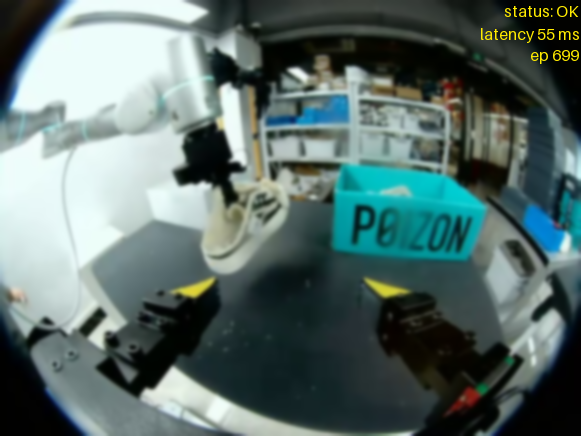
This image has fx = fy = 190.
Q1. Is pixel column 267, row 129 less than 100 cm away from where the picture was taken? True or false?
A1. False

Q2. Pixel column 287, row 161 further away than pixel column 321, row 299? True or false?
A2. True

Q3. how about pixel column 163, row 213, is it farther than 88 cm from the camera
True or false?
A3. False

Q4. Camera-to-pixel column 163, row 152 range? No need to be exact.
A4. I'd say 141 cm.

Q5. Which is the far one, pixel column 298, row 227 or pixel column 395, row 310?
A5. Pixel column 298, row 227 is the more distant one.

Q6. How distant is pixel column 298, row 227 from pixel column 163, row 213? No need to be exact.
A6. I get 55 cm.

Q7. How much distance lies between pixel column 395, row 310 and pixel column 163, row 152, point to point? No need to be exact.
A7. 191 cm or so.

